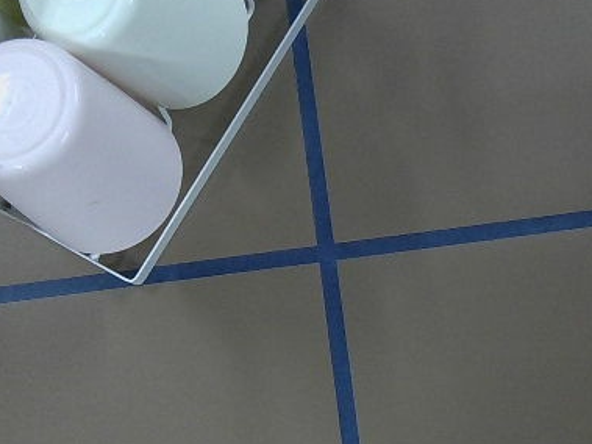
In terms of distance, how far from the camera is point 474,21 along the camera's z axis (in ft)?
1.457

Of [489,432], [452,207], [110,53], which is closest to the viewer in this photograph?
[110,53]

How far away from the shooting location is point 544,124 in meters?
0.428

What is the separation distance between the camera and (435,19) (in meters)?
0.446

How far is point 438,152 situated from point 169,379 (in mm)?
204

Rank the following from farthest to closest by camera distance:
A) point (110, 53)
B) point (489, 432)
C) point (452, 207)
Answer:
point (452, 207) > point (489, 432) > point (110, 53)

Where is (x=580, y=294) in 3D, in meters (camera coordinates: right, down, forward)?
(0.162, 0.041, 0.406)

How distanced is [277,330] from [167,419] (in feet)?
0.261

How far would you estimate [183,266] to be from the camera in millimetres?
427

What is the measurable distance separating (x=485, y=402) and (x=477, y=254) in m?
0.085

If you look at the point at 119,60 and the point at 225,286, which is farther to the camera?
the point at 225,286

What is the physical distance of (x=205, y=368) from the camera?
41.4cm

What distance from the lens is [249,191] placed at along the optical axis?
17.06 inches

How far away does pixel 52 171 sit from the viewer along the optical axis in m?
0.279

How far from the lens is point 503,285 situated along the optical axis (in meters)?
0.410

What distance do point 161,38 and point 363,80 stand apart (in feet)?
0.538

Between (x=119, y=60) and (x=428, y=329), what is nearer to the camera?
(x=119, y=60)

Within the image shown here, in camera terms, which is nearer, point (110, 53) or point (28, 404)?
point (110, 53)

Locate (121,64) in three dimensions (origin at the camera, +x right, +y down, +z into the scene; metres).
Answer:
(-0.071, -0.064, 0.308)

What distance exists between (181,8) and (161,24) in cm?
1.3

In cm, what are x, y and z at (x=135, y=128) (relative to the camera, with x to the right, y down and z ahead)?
(-6.7, -3.8, 31.0)

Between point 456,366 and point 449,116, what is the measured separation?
14.7cm

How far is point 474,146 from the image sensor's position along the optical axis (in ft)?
1.406
